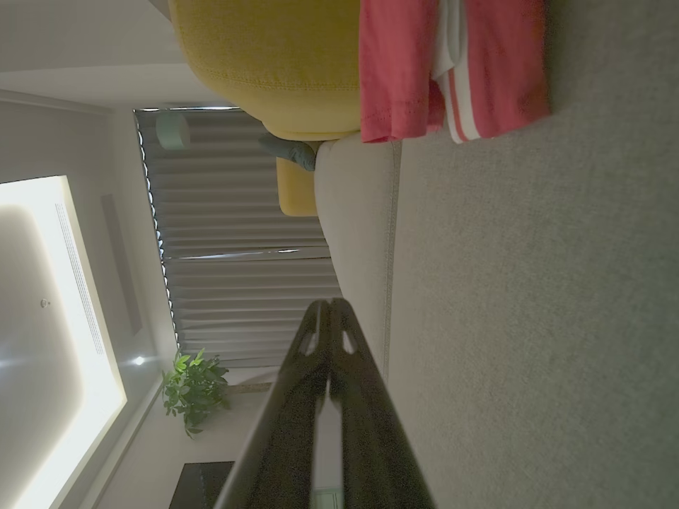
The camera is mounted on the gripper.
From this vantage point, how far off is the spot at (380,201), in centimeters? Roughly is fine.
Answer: 66 centimeters
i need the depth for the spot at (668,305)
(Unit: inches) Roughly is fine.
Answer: 4 inches
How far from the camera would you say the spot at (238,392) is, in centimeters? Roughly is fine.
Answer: 365 centimeters
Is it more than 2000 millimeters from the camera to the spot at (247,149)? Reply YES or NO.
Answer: YES
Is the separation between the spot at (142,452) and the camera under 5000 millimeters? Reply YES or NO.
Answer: YES
